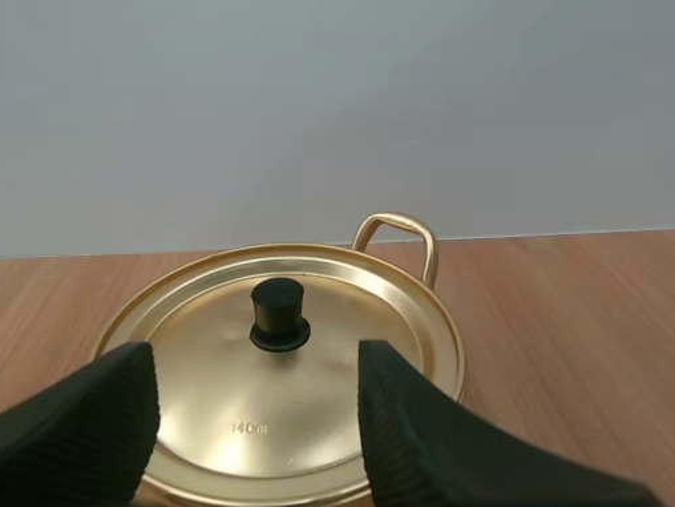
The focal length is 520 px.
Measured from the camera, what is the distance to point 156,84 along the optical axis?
0.36 m

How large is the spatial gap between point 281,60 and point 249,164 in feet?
0.28

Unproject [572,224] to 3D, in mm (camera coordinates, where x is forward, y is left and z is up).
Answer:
(459, -204, 26)

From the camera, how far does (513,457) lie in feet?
0.22

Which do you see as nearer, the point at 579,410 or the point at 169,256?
the point at 579,410

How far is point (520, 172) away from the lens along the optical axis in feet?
1.40

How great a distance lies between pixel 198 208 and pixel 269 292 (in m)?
0.22

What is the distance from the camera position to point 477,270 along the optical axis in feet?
1.37

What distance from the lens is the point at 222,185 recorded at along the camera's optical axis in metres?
0.41

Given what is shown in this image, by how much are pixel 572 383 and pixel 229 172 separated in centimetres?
28.1

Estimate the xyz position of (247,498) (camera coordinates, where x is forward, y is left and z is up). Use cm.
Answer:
(17.3, 3.0, -8.1)

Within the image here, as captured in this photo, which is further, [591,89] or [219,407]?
[591,89]

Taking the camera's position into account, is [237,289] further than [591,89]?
No

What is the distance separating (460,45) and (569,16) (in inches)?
3.10

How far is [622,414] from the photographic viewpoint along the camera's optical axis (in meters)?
0.29

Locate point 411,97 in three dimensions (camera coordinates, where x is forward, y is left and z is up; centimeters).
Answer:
(38.7, -5.5, 11.7)

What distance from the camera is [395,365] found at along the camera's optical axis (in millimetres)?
102

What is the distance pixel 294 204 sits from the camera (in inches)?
16.77

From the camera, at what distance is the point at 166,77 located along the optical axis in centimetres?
36.3

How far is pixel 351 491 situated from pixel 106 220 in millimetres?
329

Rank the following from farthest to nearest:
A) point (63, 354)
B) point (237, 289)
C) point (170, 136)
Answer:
point (170, 136) → point (63, 354) → point (237, 289)

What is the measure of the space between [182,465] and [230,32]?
0.28 meters

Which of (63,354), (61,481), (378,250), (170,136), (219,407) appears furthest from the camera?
(378,250)
